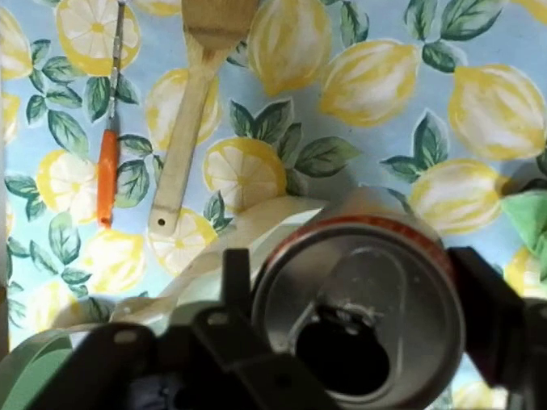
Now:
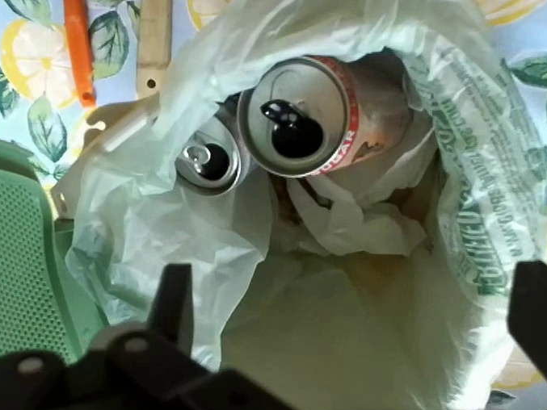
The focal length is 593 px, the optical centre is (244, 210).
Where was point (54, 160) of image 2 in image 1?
[65, 263]
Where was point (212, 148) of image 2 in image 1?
hidden
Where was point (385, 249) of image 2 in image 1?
hidden
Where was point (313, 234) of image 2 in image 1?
hidden
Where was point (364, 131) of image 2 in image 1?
hidden
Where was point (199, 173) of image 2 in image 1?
hidden
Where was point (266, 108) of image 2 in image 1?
hidden
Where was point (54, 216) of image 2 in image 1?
hidden
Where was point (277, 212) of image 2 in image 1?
hidden
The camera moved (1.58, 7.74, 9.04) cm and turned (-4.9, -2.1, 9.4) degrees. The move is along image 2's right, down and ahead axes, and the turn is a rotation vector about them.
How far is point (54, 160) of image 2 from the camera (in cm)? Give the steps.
Match in image 1: (65, 263)
Lens distortion: small
Corrected for the turn = (65, 263) rotated by (4.9, 2.1, -9.4) degrees = (96, 238)
Shift in y = 238 - 160 = 78 px
Pixels from centre = 238 - 210 = 28 px
Depth = (focal length * move down - pixels from centre * move ahead) / shift = (593 * 7.74 - 28 * 9.04) / 78 = (4589.82 - 253.12) / 78 = 4336.7 / 78 = 55.6 cm
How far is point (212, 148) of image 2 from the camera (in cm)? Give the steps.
Match in image 1: hidden, so can't triangulate
Depth by eye ≈ 31.4 cm
